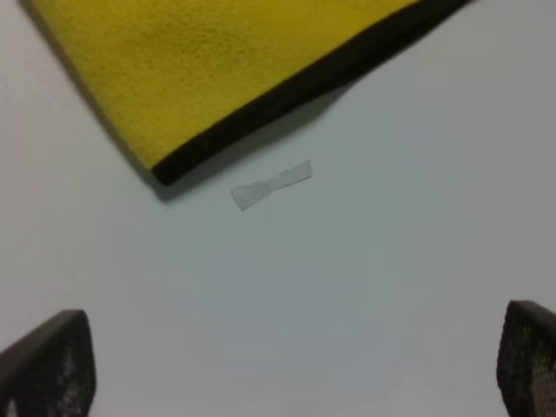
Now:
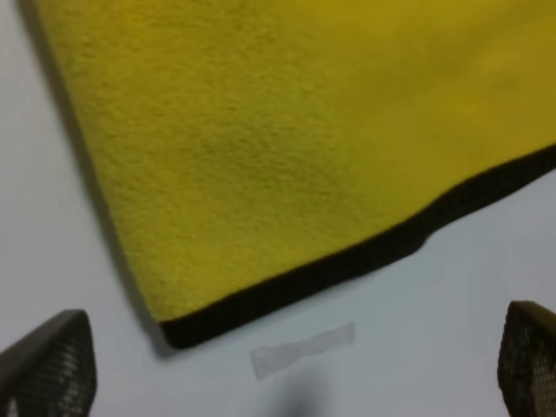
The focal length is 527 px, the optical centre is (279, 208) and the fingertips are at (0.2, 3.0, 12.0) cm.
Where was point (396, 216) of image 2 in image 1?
[304, 60]
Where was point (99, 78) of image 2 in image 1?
[60, 5]
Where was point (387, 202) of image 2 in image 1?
[292, 50]
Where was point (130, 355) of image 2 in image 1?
[141, 203]
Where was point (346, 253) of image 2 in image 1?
[270, 93]
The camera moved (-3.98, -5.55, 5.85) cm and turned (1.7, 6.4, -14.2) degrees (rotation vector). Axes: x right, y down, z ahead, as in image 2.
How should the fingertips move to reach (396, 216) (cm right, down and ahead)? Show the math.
Same point in image 1: (304, 60)
Lens distortion: small
Corrected for the turn = (304, 60) rotated by (-1.7, -6.4, 14.2) degrees = (279, 80)
Shift in y = 80 - 216 = -136 px
Pixels from centre = 80 - 208 = -128 px
Depth = (focal length * move down - pixels from centre * move ahead) / shift = (527 * (-5.55) - (-128) * 5.85) / (-136) = (-2924.85 - (-748.8)) / (-136) = -2176.05 / (-136) = 16.0 cm
Right of the camera = (x - centre x) * depth / focal length = (396 - 279) * 16.0 / 527 = 3.6 cm
Down from the camera = (y - centre y) * depth / focal length = (216 - 208) * 16.0 / 527 = 0.2 cm
Offset = (right, down, depth) - fingertips = (3.6, 0.2, 16.0) - (0.2, 3.0, 12.0) = (3.4, -2.8, 4.0) cm
Would the fingertips close on that exact spot? no
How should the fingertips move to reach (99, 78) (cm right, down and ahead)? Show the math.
Same point in image 1: (60, 5)
Lens distortion: small
Corrected for the turn = (60, 5) rotated by (-1.7, -6.4, 14.2) degrees = (49, -43)
Shift in y = -43 - 78 = -121 px
Pixels from centre = -43 - 208 = -251 px
Depth = (focal length * move down - pixels from centre * move ahead) / shift = (527 * (-5.55) - (-251) * 5.85) / (-121) = (-2924.85 - (-1468.35)) / (-121) = -1456.5 / (-121) = 12.0 cm
Right of the camera = (x - centre x) * depth / focal length = (99 - 279) * 12.0 / 527 = -4.1 cm
Down from the camera = (y - centre y) * depth / focal length = (78 - 208) * 12.0 / 527 = -3.0 cm
Offset = (right, down, depth) - fingertips = (-4.1, -3.0, 12.0) - (0.2, 3.0, 12.0) = (-4.3, -6.0, 0.0) cm
Would the fingertips close on that exact spot? no
